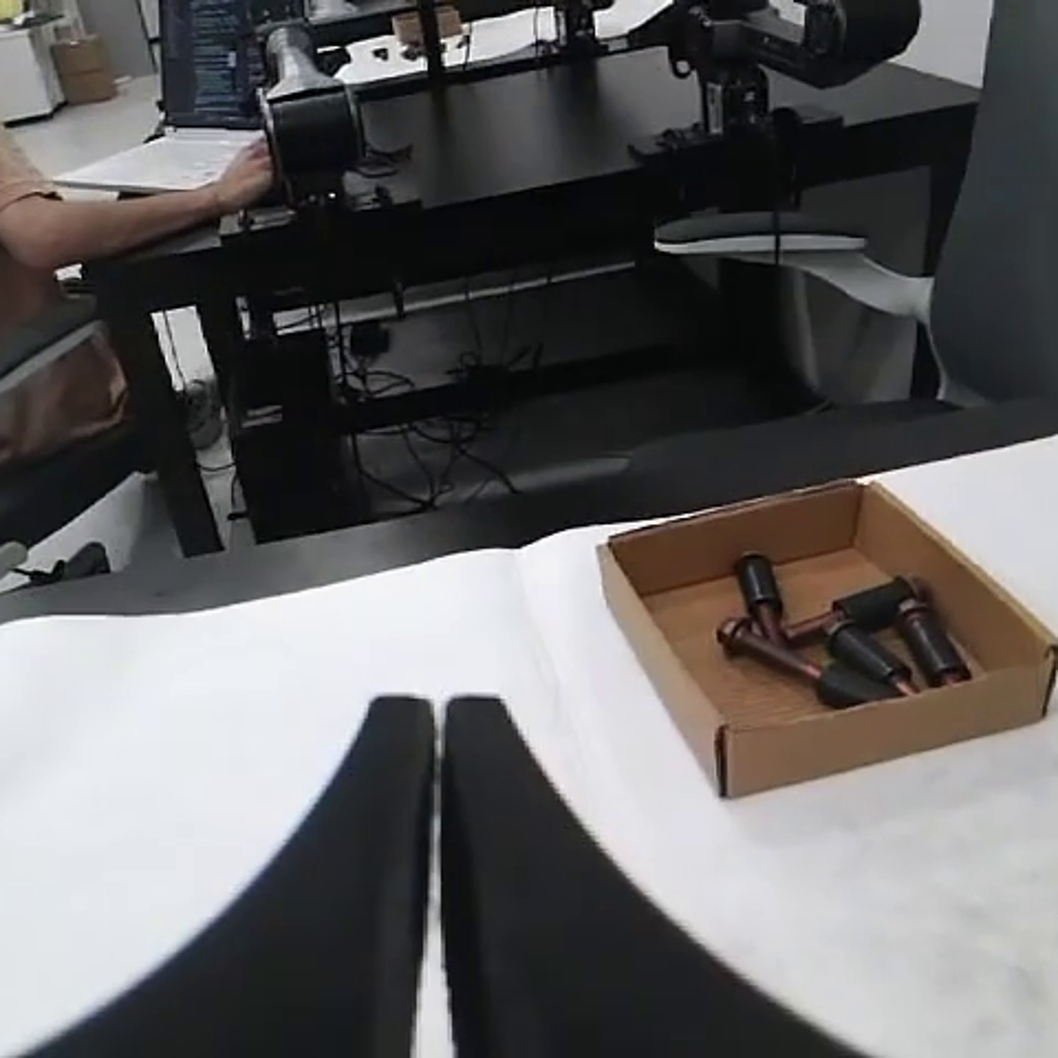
**Out of the black desk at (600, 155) and the box, which one is the farther away?**
The black desk.

**For a two-finger grasp, how wide is the box? [centimeters]**
About 16.1 cm.

**Not the pixel distance, the real one: how far is the box at (865, 715) from the black desk? [centimeters]**
About 113.4 cm.

